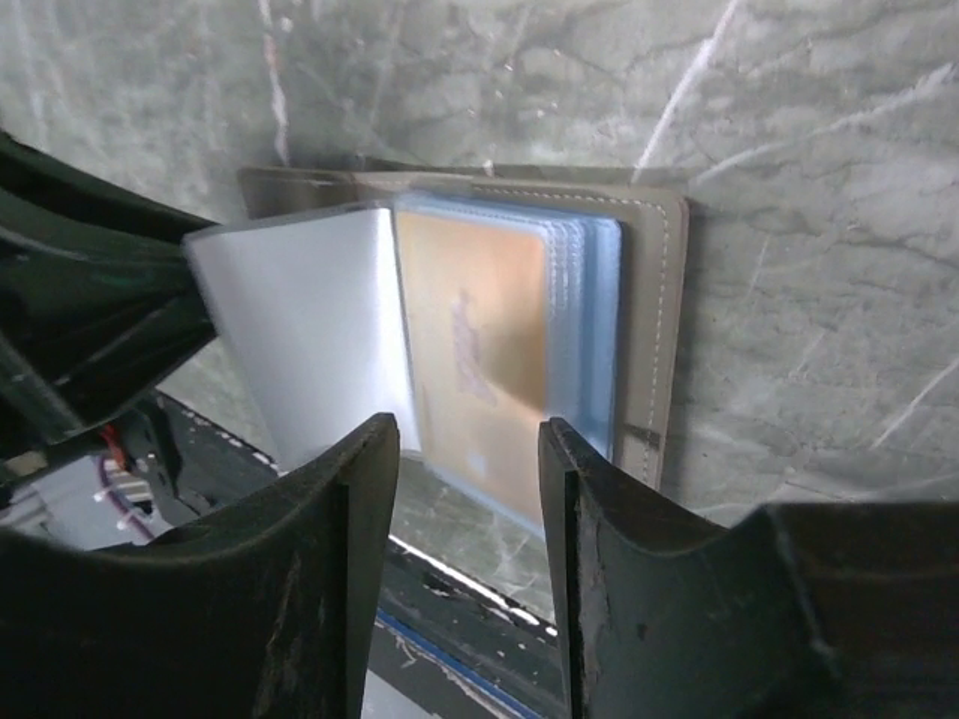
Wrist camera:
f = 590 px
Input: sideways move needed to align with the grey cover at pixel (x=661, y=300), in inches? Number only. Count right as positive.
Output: +1.8
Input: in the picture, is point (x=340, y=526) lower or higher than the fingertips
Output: lower
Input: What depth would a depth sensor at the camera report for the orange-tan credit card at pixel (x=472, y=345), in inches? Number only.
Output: 6.6
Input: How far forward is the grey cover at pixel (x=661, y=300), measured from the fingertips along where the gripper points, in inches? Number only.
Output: 0.8
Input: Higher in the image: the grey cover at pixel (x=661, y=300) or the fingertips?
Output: the grey cover at pixel (x=661, y=300)
